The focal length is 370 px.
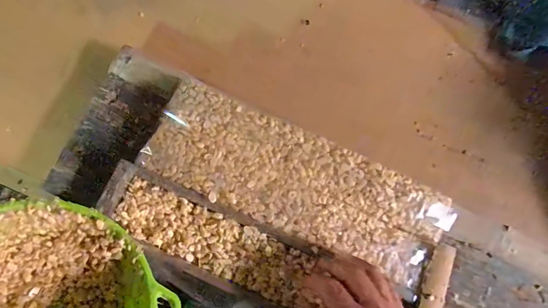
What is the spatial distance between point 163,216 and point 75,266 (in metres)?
0.108

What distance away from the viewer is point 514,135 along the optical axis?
602mm

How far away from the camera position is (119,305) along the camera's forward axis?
0.385 meters

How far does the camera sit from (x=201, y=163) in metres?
0.431

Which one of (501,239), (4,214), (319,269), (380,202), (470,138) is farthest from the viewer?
(470,138)

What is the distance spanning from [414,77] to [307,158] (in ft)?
0.885

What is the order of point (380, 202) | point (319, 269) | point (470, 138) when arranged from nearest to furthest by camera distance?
point (319, 269) → point (380, 202) → point (470, 138)

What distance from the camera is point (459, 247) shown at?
511 millimetres

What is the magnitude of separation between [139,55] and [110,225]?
9.71 inches

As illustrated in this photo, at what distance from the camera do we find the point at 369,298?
14.25 inches

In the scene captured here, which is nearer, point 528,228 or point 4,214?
point 4,214

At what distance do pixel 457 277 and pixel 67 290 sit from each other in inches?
18.60

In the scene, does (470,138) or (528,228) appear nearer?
(528,228)

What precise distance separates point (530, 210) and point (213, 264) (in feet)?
1.476

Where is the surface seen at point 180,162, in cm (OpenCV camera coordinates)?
(-11.3, 1.0, 42.7)

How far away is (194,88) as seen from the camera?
45.3 centimetres

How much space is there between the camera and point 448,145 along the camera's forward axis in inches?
23.27

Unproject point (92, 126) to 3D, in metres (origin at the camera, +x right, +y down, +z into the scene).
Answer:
(-0.236, -0.035, 0.452)

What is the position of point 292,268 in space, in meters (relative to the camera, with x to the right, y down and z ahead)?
(0.020, 0.132, 0.426)

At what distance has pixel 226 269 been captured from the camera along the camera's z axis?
410 mm

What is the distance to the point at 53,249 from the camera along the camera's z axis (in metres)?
0.365

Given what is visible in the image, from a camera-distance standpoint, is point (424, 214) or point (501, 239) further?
point (501, 239)

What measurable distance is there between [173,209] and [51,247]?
5.33 inches
